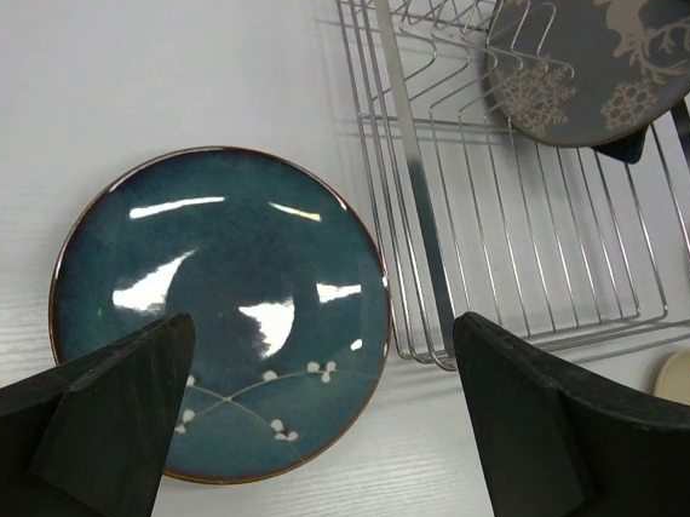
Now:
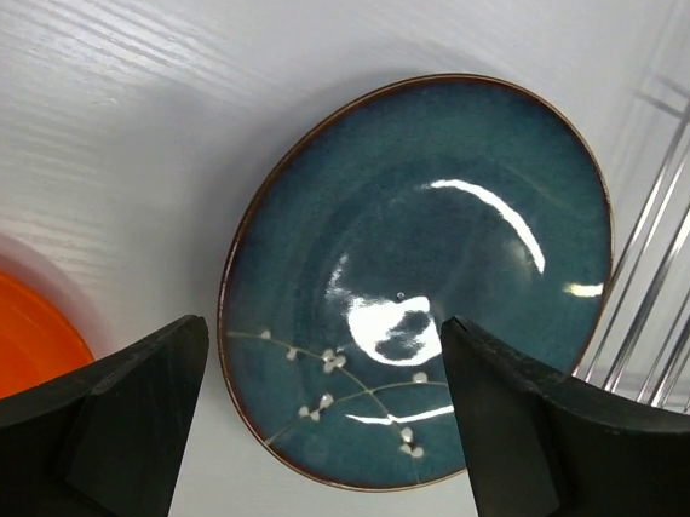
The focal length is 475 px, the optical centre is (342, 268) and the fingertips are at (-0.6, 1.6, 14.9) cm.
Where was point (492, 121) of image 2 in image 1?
[226, 174]
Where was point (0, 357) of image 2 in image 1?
out of view
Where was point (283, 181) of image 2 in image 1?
[75, 249]
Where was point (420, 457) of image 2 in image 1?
[296, 438]
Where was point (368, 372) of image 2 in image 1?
[220, 383]
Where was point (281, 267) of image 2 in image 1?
[101, 314]
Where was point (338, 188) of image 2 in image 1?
[127, 248]
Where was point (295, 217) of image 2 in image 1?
[99, 275]
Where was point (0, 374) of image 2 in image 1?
out of view
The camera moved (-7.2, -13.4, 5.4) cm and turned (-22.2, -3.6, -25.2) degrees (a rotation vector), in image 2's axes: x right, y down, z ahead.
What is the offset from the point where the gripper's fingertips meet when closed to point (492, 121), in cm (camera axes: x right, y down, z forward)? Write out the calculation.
In image 1: (226, 174)
Lens distortion: small
Without the rotation = (226, 174) rotated by (22.2, 3.6, 25.2) degrees = (343, -81)
Parallax in y = -81 - 121 = -202 px
Pixels from centre = -81 - 268 = -349 px
Depth = (focal length * move down - pixels from centre * move ahead) / parallax = (475 * (-13.4) - (-349) * 5.4) / (-202) = (-6365 - (-1884.6)) / (-202) = -4480.4 / (-202) = 22.2 cm
Right of the camera = (x - centre x) * depth / focal length = (492 - 342) * 22.2 / 475 = 7.0 cm
Down from the camera = (y - centre y) * depth / focal length = (121 - 268) * 22.2 / 475 = -6.9 cm
From the fingertips = (right, down, depth) - fingertips = (7.0, -6.9, 22.2) - (-0.6, 1.6, 14.9) = (7.6, -8.5, 7.3) cm
Would the fingertips close on that exact spot? no
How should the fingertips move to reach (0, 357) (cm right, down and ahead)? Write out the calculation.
In image 1: out of view, so can't triangulate
Depth: about 18.8 cm
Right of the camera: about -13.7 cm
Down from the camera: about 3.6 cm
From the fingertips = (right, down, depth) - fingertips = (-13.7, 3.6, 18.8) - (-0.6, 1.6, 14.9) = (-13.1, 2.0, 3.9) cm
Would the fingertips close on that exact spot? no
